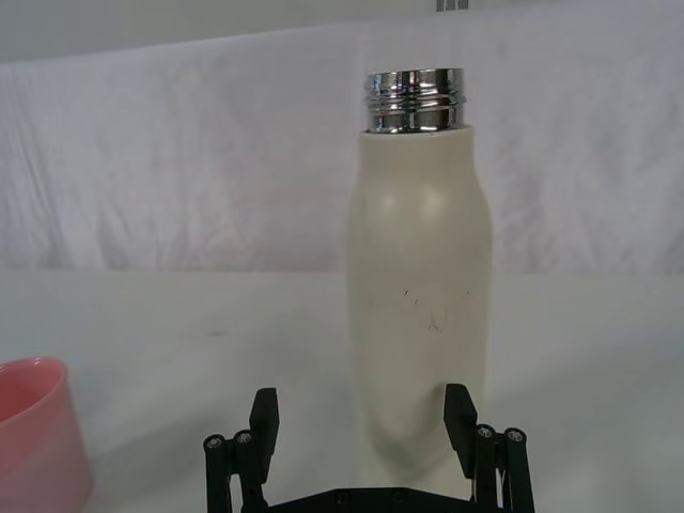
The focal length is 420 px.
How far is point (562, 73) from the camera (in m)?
0.488
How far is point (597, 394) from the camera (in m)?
0.310
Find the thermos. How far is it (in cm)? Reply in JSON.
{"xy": [418, 290], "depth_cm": 17.5}
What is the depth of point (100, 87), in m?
0.604
